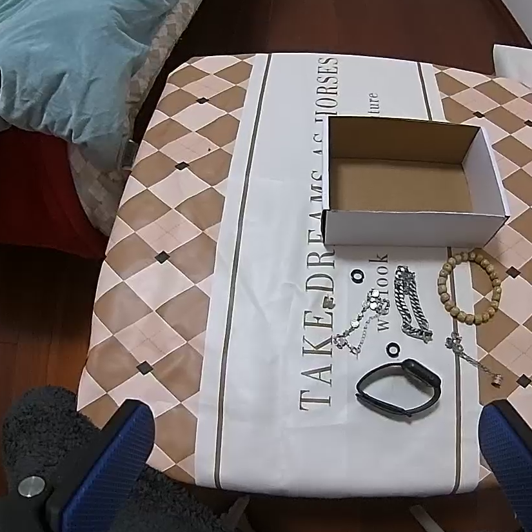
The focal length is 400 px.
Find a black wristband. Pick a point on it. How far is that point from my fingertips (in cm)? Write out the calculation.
Where the fingertips would meet: pixel (313, 390), depth ≈ 13.1 cm
Black wristband: pixel (409, 368), depth ≈ 35.4 cm
Ahead = object depth - fingertip depth = 35.4 - 13.1 = 22.3 cm
Right of the fingertips ≈ 8.8 cm
Down from the fingertips ≈ 4.1 cm
Straight-line distance = sqrt(ahead^2 + right^2 + down^2) = sqrt(22.3^2 + 8.8^2 + 4.1^2) = 24.3 cm
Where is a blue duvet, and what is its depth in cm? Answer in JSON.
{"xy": [33, 25], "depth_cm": 35.4}
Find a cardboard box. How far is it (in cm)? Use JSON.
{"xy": [402, 182], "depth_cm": 43.7}
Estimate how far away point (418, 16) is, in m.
1.278
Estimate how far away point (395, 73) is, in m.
0.510
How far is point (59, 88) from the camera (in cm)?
38.4
